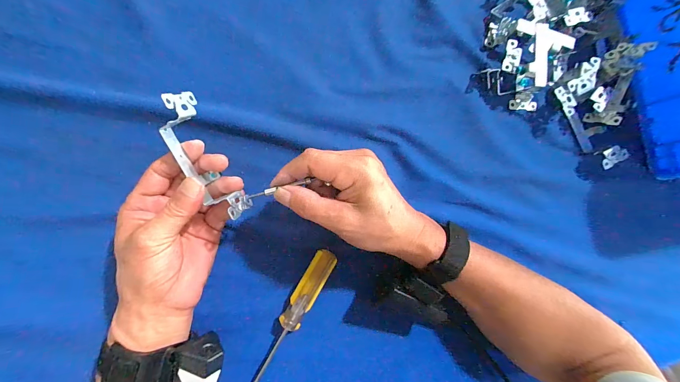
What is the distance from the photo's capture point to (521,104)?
35.2 centimetres

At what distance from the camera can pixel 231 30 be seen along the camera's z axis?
33.9cm

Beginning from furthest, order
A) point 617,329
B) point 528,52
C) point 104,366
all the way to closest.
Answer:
point 528,52 > point 617,329 > point 104,366

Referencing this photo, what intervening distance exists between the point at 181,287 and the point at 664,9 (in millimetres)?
571

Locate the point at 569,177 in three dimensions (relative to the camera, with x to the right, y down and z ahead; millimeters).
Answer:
(289, -17, 376)

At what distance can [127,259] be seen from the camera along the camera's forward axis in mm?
232

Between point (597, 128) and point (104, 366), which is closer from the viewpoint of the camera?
point (104, 366)

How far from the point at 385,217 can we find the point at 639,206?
333mm

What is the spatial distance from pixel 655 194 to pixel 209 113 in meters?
0.52

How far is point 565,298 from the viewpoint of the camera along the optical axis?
0.889ft

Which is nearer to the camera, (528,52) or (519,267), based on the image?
(519,267)

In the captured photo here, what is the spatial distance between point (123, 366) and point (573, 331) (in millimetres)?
376

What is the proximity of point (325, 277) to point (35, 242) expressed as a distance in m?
0.45

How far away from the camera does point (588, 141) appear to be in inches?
13.94

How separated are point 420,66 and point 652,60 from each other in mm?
266

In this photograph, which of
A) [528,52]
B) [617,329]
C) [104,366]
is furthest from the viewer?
[528,52]

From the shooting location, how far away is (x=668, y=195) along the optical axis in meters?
0.32

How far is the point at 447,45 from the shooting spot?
0.34 m

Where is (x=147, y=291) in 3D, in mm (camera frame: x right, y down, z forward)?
(-150, 78, 233)

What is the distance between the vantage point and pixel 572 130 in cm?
35.7

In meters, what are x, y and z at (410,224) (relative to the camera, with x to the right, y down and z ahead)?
(0.060, 0.029, 0.257)

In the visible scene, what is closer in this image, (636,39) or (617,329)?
(617,329)

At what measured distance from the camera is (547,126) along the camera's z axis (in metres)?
0.36
